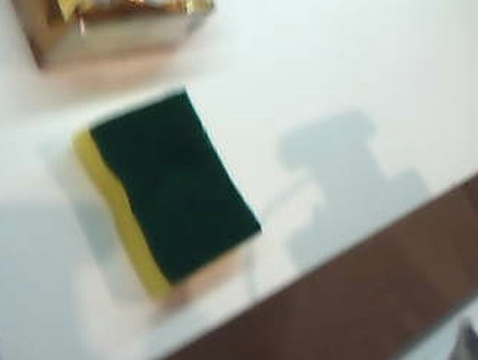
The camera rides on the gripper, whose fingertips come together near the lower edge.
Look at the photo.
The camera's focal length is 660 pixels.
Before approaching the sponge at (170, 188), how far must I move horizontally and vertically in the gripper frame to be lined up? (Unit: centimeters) left 5.9 centimeters and down 15.6 centimeters
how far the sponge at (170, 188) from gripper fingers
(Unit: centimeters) 28.9 centimeters
